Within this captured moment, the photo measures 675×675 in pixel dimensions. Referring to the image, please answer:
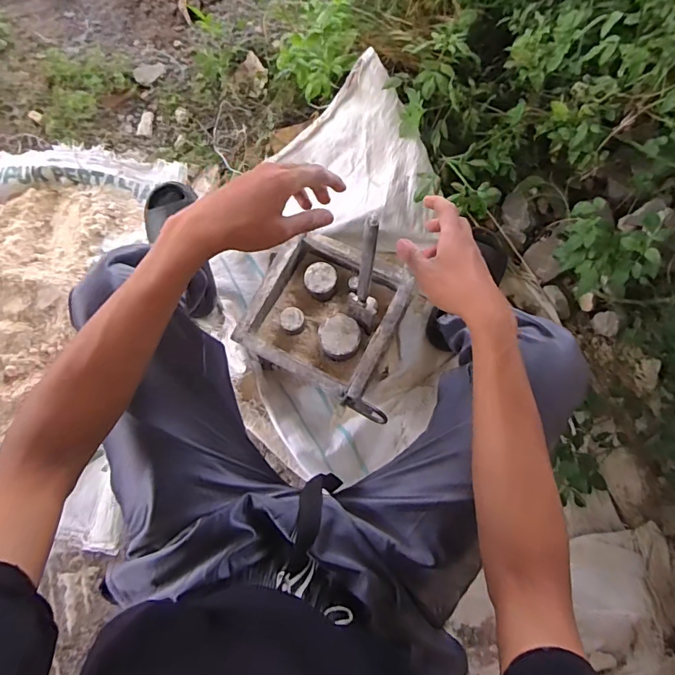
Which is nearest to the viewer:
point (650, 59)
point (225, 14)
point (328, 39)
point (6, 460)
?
point (6, 460)

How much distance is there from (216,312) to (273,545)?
0.541 meters

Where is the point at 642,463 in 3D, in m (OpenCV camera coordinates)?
(0.553, 0.228, 0.830)

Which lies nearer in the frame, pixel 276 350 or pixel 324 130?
pixel 276 350

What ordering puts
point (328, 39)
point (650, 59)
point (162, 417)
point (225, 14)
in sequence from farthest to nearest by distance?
point (225, 14) → point (328, 39) → point (650, 59) → point (162, 417)

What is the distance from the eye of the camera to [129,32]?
1.175 m

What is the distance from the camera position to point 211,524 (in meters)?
0.474

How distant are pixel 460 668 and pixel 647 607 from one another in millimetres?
447

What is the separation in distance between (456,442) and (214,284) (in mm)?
624

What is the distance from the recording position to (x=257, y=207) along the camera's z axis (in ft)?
1.262

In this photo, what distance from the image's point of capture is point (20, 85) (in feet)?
3.706

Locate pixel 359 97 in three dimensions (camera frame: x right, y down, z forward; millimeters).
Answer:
(41, -445, 849)

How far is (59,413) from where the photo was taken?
341 millimetres

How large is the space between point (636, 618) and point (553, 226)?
2.276 feet

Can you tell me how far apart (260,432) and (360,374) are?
233 millimetres

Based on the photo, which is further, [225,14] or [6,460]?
[225,14]

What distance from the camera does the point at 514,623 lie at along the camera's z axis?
0.344 meters

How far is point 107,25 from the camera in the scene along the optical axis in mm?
1183

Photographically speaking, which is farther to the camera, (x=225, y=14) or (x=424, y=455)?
(x=225, y=14)

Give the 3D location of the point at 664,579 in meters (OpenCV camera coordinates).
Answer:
(0.543, 0.401, 0.761)

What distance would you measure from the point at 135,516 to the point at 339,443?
0.403m

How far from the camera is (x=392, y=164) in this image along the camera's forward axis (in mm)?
866

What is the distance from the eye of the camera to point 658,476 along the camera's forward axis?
31.72 inches
